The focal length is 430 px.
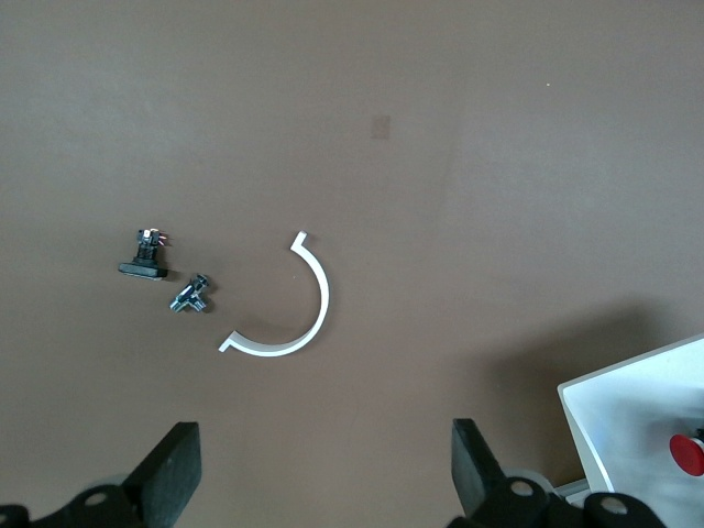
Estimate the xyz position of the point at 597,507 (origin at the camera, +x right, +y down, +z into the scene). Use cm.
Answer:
(5.5, 5.4, 9.5)

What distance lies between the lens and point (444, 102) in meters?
0.529

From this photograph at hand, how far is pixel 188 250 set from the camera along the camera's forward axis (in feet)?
1.860

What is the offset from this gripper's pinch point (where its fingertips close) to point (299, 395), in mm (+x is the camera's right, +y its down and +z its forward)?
(-68, 115, 433)

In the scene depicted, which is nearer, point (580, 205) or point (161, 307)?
point (580, 205)

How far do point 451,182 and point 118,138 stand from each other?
1.418 feet

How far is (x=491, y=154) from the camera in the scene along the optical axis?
538 millimetres

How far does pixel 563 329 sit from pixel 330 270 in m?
0.324

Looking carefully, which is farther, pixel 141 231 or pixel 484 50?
pixel 141 231

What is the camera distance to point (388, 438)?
0.604 m

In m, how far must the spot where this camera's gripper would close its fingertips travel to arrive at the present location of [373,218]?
0.412

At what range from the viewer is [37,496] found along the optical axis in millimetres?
631

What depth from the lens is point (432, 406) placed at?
0.595 metres

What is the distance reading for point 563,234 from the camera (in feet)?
1.811

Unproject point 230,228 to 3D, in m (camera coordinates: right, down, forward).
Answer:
(-0.165, -0.053, 0.561)

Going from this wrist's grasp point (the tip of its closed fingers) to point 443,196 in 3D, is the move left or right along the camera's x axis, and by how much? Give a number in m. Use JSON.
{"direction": "right", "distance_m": 0.124}

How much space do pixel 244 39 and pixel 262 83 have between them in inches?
2.19

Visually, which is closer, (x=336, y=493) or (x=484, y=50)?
(x=484, y=50)

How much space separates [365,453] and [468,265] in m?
0.304

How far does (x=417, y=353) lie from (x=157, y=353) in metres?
0.360

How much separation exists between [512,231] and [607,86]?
210 millimetres

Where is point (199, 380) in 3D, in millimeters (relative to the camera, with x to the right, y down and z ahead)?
(-219, 156, 596)

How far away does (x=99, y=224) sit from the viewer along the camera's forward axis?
564 millimetres

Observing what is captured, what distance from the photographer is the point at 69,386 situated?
60.2 centimetres

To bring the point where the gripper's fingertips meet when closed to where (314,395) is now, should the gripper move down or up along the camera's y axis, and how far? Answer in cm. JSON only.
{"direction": "down", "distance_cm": 11.5}
